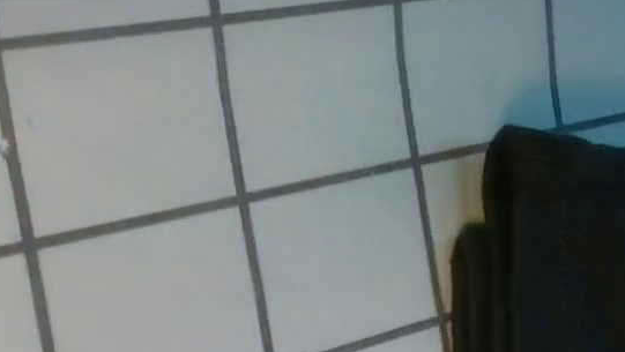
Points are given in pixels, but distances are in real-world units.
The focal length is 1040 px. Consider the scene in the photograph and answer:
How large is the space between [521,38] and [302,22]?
0.198ft

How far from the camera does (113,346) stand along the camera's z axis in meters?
0.209

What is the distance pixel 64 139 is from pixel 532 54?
11.8cm

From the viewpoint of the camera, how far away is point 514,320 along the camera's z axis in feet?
0.822

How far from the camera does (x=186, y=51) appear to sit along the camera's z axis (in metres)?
0.219

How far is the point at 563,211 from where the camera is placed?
10.18 inches

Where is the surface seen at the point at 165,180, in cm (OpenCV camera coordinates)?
(-3.0, 0.1, 21.6)

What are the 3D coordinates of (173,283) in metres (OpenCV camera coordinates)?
(-0.029, 0.022, 0.216)

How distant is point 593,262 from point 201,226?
105mm

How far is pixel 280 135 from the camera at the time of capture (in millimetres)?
228

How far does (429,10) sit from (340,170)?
45 mm

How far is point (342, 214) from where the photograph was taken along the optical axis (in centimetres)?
23.4

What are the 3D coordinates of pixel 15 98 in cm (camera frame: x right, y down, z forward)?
(-5.7, -1.5, 20.2)

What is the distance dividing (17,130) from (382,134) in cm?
8.2

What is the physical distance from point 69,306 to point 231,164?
0.147ft

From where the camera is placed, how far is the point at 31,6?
20.5 centimetres

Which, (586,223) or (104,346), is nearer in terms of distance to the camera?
(104,346)

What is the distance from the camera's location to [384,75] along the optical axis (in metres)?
0.240

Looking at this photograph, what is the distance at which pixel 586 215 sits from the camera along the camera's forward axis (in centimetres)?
26.2
